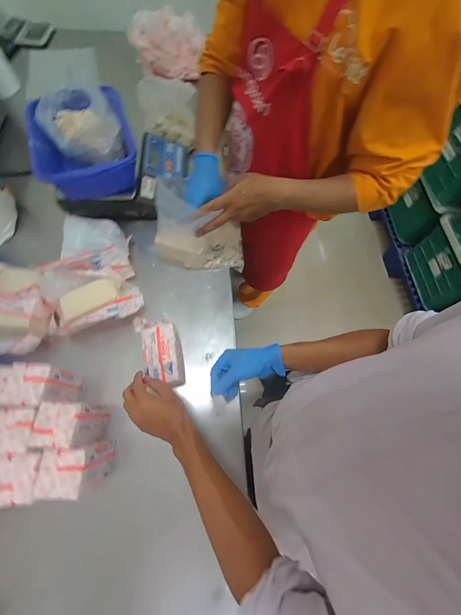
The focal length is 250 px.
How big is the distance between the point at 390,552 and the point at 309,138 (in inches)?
23.89

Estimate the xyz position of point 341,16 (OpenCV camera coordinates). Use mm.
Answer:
(157, -412, 358)

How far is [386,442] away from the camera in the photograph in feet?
0.738

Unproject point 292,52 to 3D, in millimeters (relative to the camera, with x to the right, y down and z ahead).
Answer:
(103, -423, 419)

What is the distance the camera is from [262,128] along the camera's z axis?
52.2cm

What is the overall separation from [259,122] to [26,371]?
0.644 meters

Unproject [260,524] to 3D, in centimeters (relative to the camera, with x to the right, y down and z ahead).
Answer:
(4.1, 30.1, 35.1)

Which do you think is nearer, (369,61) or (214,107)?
(369,61)

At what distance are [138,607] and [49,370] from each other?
0.449m

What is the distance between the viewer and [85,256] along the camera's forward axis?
556 millimetres

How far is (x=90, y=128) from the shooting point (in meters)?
0.592

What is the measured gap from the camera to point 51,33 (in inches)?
40.95

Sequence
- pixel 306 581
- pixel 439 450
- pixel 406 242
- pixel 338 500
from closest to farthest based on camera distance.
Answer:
pixel 439 450
pixel 338 500
pixel 306 581
pixel 406 242

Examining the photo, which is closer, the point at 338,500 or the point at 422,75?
the point at 338,500

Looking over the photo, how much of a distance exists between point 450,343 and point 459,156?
1.536 m

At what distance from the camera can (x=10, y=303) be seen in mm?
548

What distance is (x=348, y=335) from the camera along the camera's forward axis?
0.465m

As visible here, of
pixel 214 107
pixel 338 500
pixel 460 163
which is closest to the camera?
pixel 338 500

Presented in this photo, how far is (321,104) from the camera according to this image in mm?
437

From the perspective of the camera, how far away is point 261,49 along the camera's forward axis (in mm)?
447

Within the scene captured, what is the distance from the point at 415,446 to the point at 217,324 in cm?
46.8

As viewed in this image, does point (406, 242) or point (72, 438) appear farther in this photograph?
point (406, 242)

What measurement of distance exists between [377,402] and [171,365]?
0.367 m
